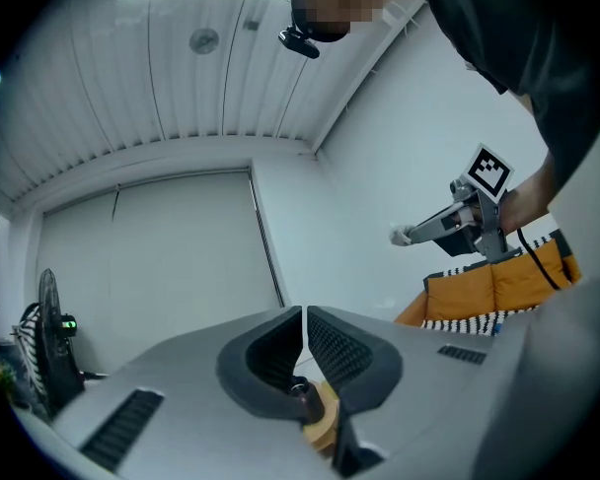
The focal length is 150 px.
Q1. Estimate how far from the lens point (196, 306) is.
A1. It's about 108.7 centimetres away.

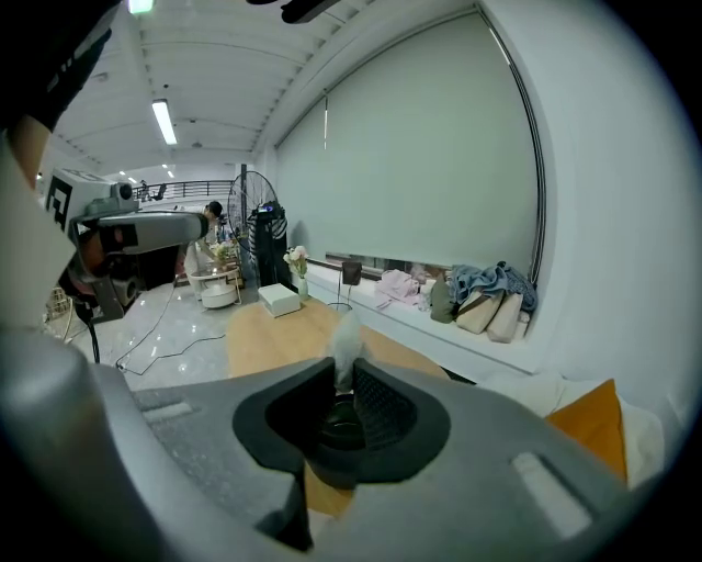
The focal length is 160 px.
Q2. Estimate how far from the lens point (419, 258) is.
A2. It's about 102.7 centimetres away.

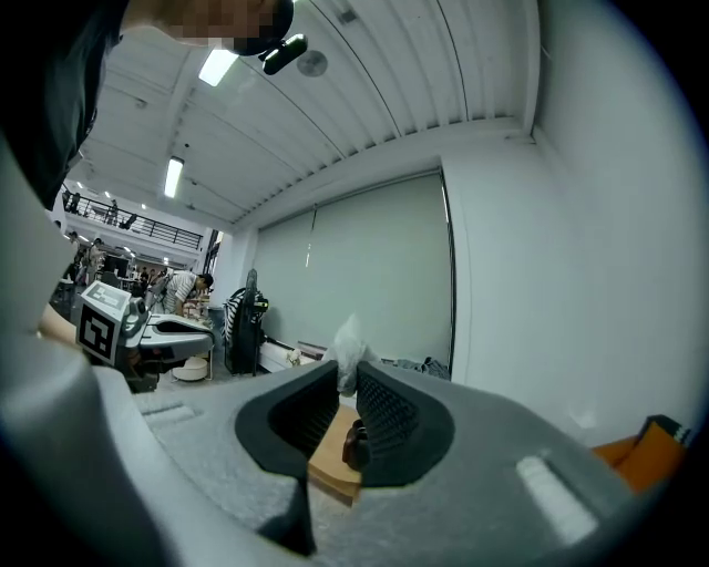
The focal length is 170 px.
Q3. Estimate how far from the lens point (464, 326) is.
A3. It's about 98.0 centimetres away.

